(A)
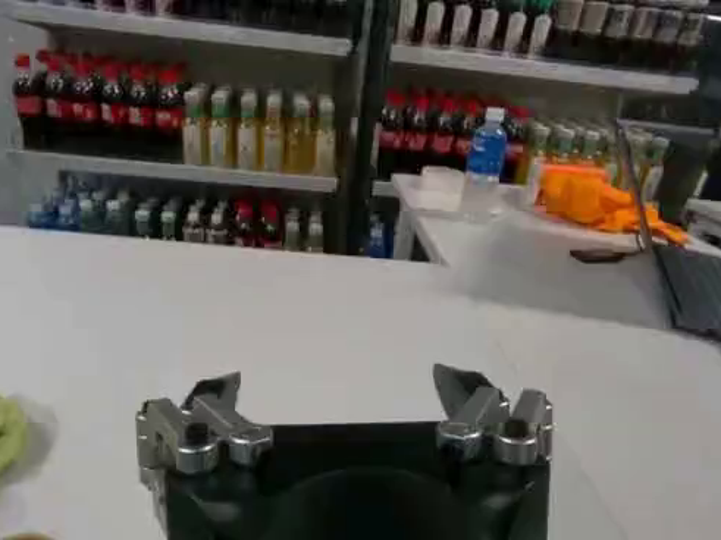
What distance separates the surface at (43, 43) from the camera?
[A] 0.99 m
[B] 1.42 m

B

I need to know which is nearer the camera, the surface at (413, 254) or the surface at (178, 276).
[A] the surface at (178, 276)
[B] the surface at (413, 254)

A

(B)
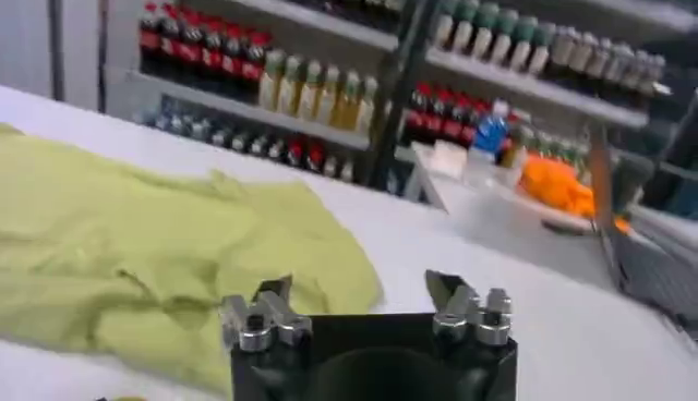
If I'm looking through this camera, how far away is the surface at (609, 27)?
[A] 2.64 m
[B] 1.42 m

B

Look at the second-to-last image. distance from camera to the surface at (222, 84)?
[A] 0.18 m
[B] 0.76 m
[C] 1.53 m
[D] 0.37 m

C

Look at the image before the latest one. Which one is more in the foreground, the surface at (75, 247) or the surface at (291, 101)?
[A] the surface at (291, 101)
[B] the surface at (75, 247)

B

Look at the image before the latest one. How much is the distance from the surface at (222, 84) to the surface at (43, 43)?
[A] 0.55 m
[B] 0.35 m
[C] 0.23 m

A

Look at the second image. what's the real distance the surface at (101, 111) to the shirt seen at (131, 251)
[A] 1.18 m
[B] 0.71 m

A

